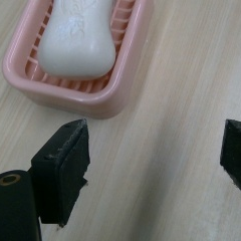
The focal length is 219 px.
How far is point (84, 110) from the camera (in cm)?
15.5
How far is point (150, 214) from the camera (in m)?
0.151
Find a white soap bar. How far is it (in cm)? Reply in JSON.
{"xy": [76, 38], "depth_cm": 13.1}
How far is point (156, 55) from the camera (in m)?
0.178
